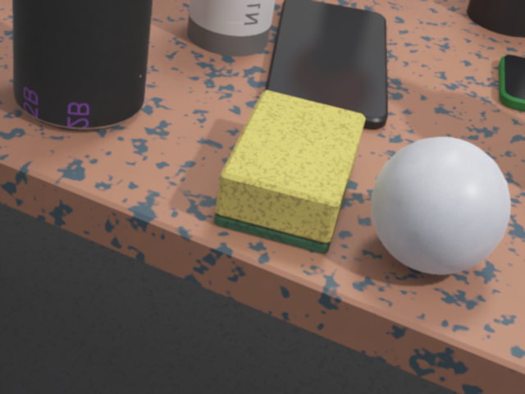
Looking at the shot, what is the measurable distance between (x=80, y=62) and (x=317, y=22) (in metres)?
0.22

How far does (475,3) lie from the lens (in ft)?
2.34

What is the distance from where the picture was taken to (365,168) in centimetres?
53.0

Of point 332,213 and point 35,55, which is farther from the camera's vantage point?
point 35,55

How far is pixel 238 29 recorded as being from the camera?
23.77 inches

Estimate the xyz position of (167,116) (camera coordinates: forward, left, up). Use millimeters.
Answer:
(543, 55, 46)

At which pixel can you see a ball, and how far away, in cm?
(440,205), 42.0 cm

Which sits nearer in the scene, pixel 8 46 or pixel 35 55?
pixel 35 55

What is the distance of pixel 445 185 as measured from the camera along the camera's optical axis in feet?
1.38

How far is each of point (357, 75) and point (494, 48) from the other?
13.9cm

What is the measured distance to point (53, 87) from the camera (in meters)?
0.50

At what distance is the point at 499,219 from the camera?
429mm

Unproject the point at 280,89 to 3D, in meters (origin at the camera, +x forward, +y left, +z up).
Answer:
(0.572, -0.011, 0.065)

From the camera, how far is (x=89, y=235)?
0.49 meters

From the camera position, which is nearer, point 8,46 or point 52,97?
point 52,97

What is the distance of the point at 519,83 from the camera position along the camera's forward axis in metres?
0.63

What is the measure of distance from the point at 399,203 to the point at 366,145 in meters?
0.13

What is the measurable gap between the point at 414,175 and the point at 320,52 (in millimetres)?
214
